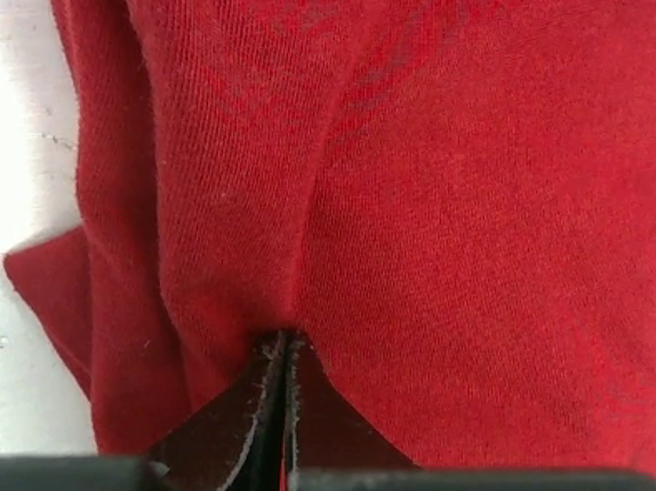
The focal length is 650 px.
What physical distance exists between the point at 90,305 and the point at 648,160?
0.14 meters

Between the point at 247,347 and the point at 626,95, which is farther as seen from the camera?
the point at 626,95

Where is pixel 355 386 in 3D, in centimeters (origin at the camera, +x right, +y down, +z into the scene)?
(0.6, 3.3, 15.1)

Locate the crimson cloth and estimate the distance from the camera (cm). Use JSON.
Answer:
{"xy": [523, 167], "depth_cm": 15.2}

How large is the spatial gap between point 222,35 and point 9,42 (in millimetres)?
37

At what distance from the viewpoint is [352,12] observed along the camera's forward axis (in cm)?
12.1

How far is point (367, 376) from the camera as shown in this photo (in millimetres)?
152

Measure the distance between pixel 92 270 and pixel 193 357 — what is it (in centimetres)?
2.6

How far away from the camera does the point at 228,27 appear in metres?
0.11

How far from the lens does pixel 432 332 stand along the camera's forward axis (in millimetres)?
152

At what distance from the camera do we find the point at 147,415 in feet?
0.43

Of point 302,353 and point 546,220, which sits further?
point 546,220

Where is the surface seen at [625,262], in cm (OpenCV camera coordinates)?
(7.9, 0.5, 17.3)

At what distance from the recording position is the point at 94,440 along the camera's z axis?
0.14 m

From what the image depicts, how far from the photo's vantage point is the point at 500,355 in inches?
6.42

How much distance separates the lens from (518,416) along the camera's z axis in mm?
174

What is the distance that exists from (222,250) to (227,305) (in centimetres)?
1.2

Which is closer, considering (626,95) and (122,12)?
(122,12)
